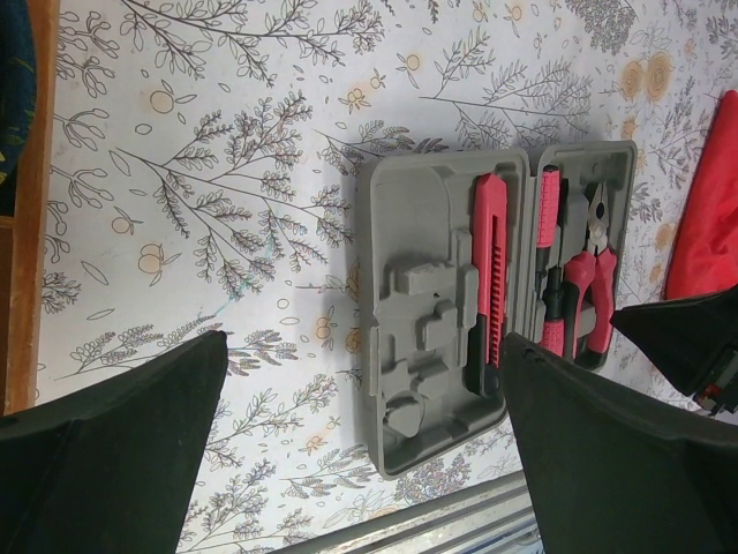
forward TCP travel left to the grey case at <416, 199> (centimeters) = 12.7
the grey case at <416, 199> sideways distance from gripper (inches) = right by 1.2
